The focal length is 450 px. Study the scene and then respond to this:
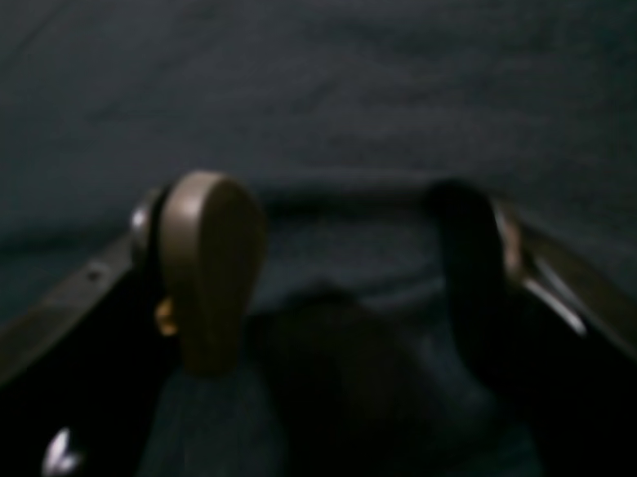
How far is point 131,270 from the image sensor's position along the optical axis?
0.081m

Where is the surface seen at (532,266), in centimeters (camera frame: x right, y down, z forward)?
(3.7, 0.5, 7.6)

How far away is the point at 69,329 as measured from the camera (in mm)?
67

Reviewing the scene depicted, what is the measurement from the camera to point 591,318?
2.47 inches

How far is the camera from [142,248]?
8.1 centimetres

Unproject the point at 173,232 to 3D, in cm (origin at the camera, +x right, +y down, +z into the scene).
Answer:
(-2.5, -0.1, 8.0)

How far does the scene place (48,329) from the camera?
67 millimetres

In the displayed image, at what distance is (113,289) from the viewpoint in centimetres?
7.6

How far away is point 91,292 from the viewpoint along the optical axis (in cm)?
7.5

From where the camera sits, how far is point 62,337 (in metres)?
0.066

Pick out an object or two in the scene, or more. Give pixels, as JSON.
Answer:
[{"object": "t-shirt", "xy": [391, 71]}]
